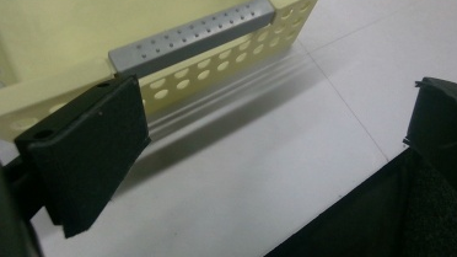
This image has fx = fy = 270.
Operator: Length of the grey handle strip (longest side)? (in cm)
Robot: Roughly 7.6 cm
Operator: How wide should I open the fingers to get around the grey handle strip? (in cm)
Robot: Roughly 1.4 cm
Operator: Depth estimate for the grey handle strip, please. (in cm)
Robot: Roughly 11.4 cm
